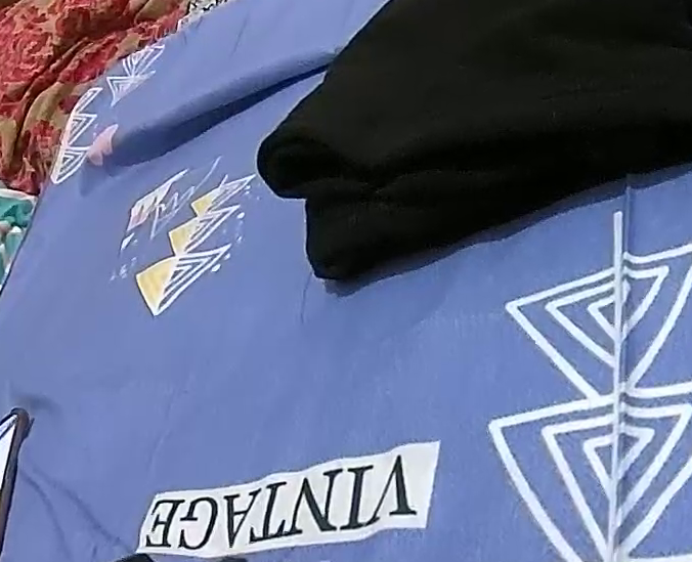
**Question:** Tell me the distance between point x=604, y=115 and point x=448, y=68. I need it in millimeters.
**Answer:** 69

**Question:** What distance separates point x=502, y=124 from point x=679, y=472 in millimeters?
**Answer:** 143

**Question:** In terms of depth, which comes first from the camera: point x=604, y=115 or point x=18, y=412?
**Answer:** point x=604, y=115

